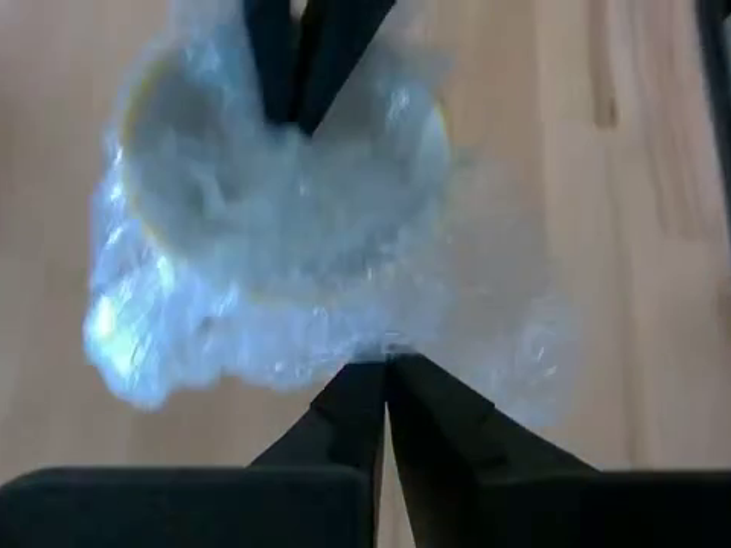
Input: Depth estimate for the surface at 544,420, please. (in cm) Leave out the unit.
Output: 23.9
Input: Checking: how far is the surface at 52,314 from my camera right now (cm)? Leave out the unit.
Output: 20.8
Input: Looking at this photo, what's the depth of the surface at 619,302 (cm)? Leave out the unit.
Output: 26.6
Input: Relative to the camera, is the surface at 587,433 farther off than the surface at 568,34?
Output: no
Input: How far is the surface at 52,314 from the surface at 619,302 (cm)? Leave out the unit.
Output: 27.7
